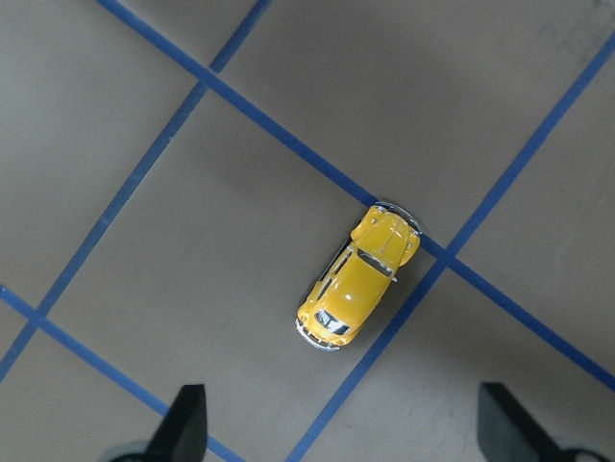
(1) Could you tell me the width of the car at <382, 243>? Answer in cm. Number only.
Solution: 4.7
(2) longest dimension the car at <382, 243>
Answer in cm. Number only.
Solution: 13.3
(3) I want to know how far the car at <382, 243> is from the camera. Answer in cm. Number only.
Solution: 33.2
